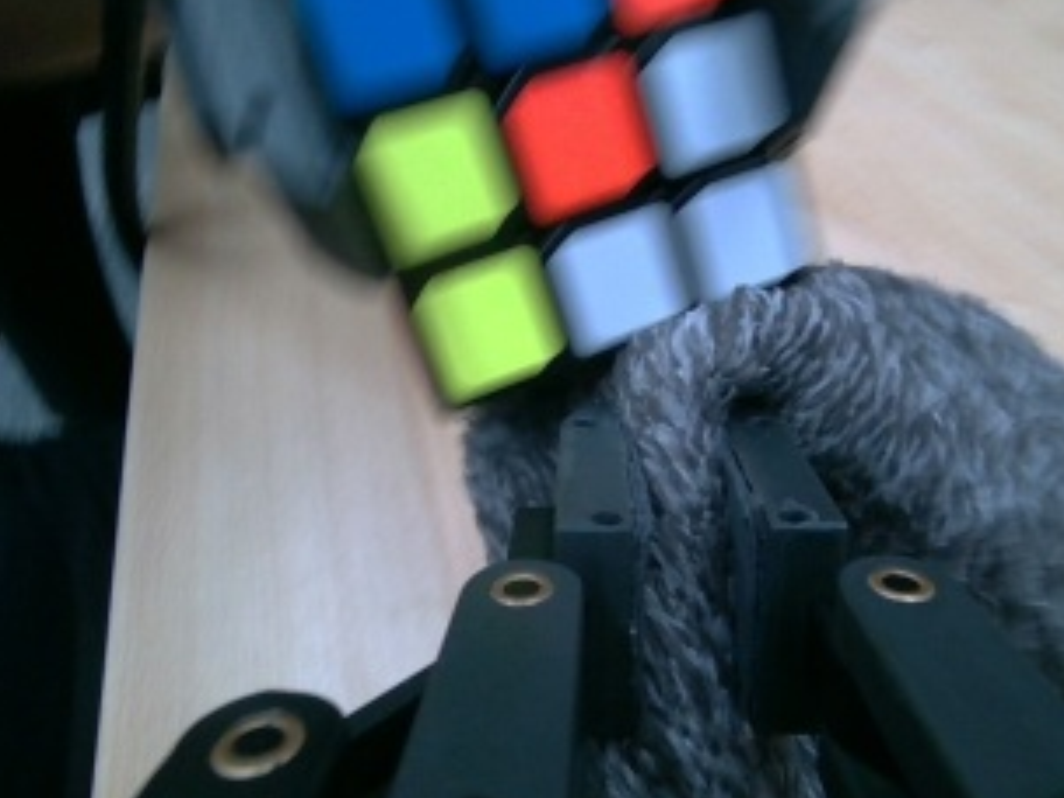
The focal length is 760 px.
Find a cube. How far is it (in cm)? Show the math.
Position in the image: (614, 264)
Opposite edges: (559, 299), (676, 261)
Apparent size = √((676 - 559)² + (299 - 261)²) = 123 px
True size ≈ 1.7 cm
Distance = focal length · true size / apparent size = 760 · 1.7 / 123 = 10.5 cm
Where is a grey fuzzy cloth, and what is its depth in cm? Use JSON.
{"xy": [988, 477], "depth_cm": 9.6}
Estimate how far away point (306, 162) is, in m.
0.079
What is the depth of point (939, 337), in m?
0.101
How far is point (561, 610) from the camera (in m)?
0.067
